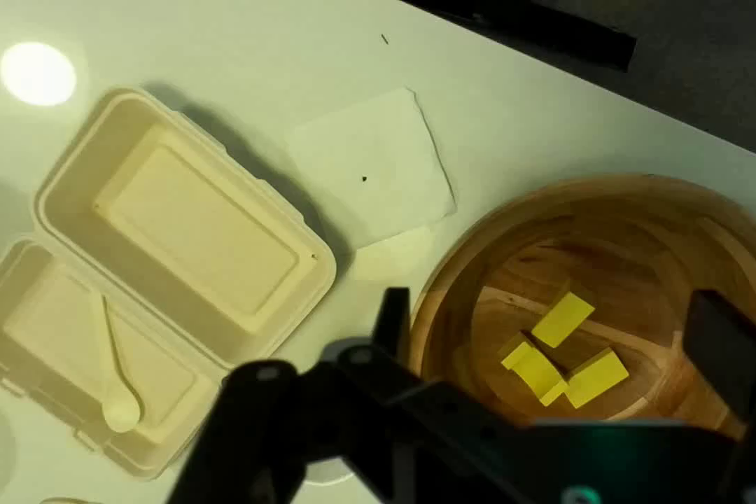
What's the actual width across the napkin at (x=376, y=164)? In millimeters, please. Approx. 113 millimeters
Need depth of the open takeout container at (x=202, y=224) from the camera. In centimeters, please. Approx. 48.3 centimeters
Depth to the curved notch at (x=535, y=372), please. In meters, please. Approx. 0.470 meters
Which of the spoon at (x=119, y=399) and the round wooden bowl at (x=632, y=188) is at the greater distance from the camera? The spoon
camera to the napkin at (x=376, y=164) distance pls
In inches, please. Approx. 18.5 inches
